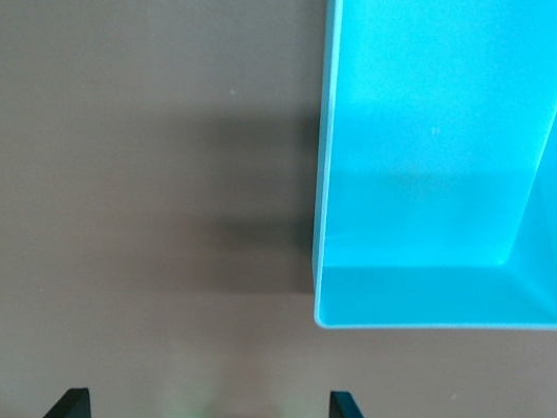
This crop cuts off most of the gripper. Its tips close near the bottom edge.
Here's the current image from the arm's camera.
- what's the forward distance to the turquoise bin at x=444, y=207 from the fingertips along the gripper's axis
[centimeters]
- 27.2cm
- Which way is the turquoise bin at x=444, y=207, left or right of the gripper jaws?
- Right
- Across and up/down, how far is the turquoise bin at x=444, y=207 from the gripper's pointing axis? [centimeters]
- 22.9cm to the right, 7.7cm up
